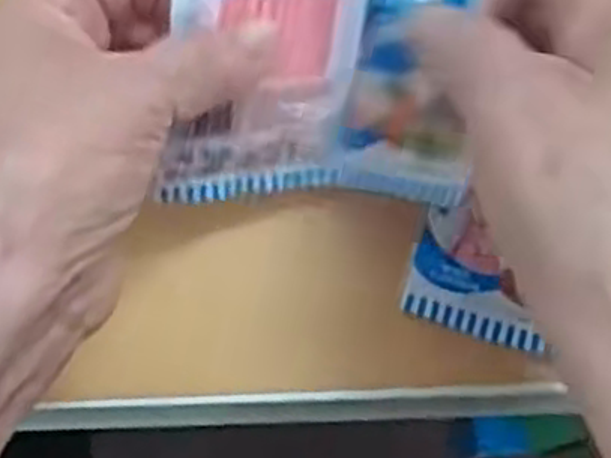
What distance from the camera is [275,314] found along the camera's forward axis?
38.0cm

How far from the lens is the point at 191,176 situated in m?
0.34

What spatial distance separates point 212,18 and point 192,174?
55 mm

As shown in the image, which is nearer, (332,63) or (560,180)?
(560,180)

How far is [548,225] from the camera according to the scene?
0.27m

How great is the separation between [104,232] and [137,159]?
0.02 metres

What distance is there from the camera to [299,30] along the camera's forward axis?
0.32 m

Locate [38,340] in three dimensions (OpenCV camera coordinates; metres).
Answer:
(-0.069, 0.029, 0.269)

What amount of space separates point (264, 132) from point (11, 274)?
0.364 feet

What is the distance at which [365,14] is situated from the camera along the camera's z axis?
1.095ft

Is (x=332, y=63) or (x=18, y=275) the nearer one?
(x=18, y=275)

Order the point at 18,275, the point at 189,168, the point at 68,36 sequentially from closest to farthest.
the point at 18,275, the point at 68,36, the point at 189,168

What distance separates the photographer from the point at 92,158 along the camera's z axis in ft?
0.86

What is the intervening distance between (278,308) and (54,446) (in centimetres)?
20.5

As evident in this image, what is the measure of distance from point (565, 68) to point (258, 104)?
3.64 inches

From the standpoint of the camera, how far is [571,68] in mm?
287

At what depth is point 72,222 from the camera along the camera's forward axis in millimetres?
260

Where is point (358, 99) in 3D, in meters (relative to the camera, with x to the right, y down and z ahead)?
(0.017, -0.042, 0.348)

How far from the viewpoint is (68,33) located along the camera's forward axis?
0.28m

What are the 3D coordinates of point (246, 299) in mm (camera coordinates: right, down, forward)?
(-21, 25, 379)

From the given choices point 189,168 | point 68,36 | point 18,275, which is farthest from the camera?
point 189,168

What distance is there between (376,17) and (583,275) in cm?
11.2

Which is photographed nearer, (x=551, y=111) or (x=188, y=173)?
(x=551, y=111)
